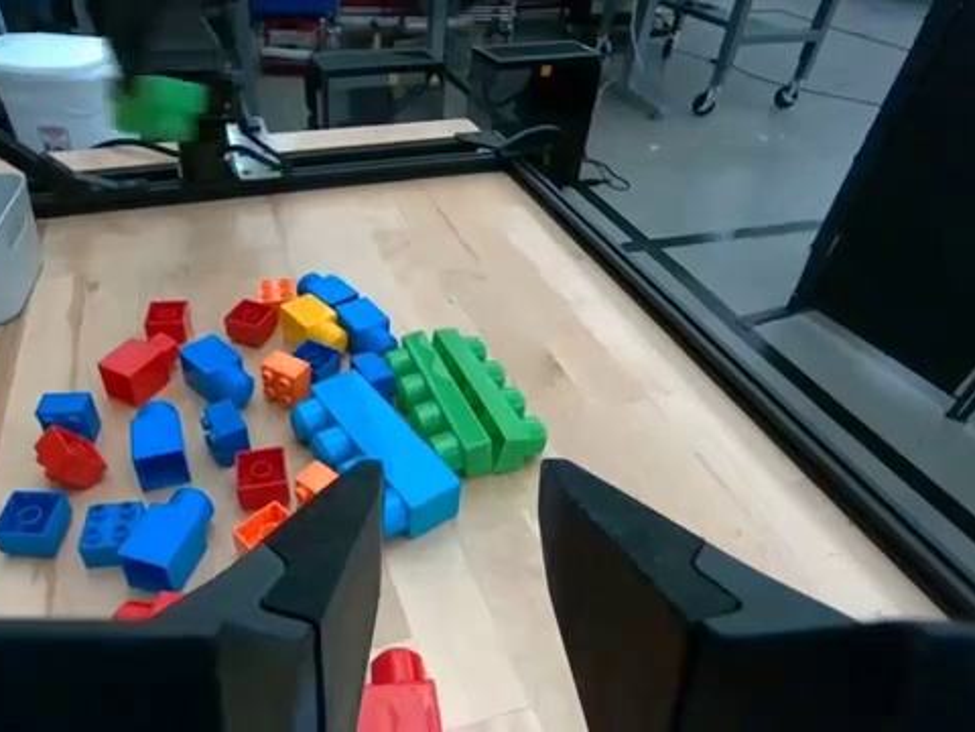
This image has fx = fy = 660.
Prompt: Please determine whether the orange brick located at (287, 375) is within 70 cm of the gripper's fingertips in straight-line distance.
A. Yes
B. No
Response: A

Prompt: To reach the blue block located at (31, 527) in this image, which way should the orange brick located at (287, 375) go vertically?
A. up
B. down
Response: B

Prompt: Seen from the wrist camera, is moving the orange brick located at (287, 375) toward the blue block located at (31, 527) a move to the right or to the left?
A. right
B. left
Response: B

